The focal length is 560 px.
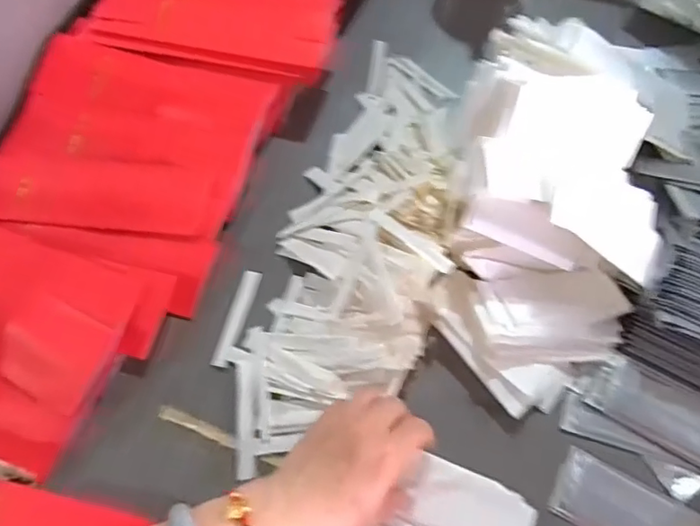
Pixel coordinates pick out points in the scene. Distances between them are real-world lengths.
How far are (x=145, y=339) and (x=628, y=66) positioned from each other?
1.724 feet

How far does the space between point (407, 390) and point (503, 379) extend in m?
0.08

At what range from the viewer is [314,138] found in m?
0.60

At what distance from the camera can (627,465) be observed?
17.53 inches

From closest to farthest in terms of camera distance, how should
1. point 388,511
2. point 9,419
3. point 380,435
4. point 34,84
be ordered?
point 380,435
point 388,511
point 9,419
point 34,84

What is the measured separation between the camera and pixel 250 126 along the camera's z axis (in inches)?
22.31

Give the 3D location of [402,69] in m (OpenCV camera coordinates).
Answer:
(0.062, -0.230, 0.632)

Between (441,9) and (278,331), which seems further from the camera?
(441,9)

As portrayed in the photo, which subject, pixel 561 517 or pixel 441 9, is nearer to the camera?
pixel 561 517

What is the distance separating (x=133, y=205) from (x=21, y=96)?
216 mm

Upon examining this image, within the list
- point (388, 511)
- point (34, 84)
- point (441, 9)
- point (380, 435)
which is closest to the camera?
point (380, 435)

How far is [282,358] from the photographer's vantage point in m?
0.48

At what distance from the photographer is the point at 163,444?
466mm

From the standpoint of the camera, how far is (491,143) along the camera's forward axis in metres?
0.42

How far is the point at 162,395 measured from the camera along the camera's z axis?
0.50 meters

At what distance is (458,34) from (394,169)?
0.27 metres

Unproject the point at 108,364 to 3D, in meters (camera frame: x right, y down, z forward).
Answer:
(-0.207, 0.084, 0.498)

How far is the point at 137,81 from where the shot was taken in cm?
59.5

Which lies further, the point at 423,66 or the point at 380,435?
the point at 423,66

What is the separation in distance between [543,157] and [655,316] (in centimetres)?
15.0

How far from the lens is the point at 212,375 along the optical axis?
0.50 meters

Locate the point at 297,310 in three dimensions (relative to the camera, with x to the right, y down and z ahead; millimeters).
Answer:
(-46, 40, 512)

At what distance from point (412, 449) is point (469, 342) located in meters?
0.11
